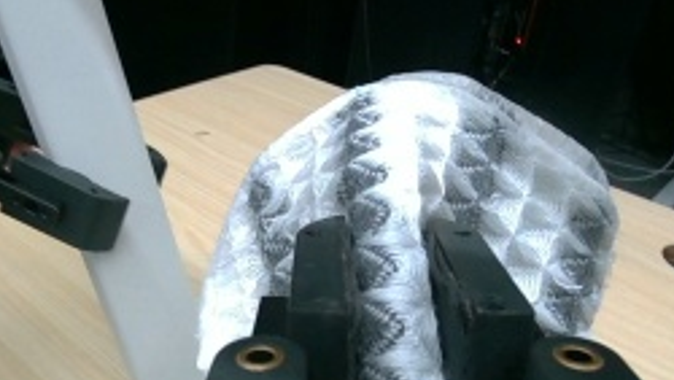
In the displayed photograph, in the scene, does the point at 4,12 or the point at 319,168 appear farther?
the point at 4,12

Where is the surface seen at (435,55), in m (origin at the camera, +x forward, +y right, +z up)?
(1.953, 0.322, 0.439)

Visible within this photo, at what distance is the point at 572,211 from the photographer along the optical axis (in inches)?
5.15

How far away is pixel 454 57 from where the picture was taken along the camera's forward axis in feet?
6.417

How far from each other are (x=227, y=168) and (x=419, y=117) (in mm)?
423

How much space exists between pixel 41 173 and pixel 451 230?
0.147m

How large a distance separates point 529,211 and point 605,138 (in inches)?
83.28

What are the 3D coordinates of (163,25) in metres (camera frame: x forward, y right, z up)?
(1.529, -0.448, 0.422)

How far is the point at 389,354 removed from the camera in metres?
0.083

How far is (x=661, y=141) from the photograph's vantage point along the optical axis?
6.742 feet

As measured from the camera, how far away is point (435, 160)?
0.124 meters

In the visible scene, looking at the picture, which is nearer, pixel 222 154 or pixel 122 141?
pixel 122 141

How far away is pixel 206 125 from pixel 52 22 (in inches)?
16.83

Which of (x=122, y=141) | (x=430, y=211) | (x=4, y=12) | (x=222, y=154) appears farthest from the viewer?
(x=222, y=154)

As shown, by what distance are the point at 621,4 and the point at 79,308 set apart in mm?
1910

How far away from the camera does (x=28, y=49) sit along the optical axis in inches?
7.46

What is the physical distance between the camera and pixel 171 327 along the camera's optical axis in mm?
238

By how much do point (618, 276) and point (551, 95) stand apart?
183.7cm

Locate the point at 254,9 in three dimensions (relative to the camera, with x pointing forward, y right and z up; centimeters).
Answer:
(177.7, -24.5, 53.6)

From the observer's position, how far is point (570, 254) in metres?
0.127

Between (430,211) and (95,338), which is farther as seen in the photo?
(95,338)

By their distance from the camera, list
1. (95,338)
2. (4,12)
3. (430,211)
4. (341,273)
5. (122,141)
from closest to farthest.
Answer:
(341,273) < (430,211) < (4,12) < (122,141) < (95,338)

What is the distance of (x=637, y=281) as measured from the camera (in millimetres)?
444
